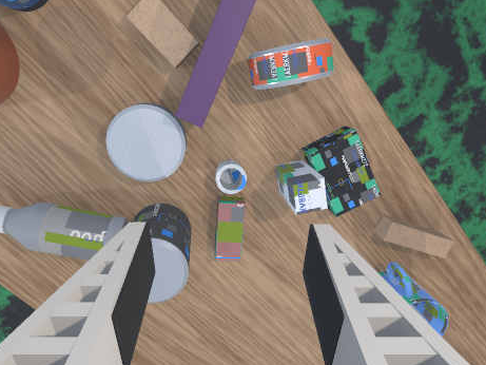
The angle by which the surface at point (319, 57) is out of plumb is 62 degrees.
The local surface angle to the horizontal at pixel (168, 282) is 0 degrees.
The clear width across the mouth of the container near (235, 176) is 3cm.
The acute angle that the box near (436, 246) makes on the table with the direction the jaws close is 18 degrees.
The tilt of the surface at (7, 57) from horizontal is 90 degrees.
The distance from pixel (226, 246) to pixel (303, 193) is 13cm.
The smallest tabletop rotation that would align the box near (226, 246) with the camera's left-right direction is 85 degrees.
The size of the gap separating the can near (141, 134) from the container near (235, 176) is 4cm.
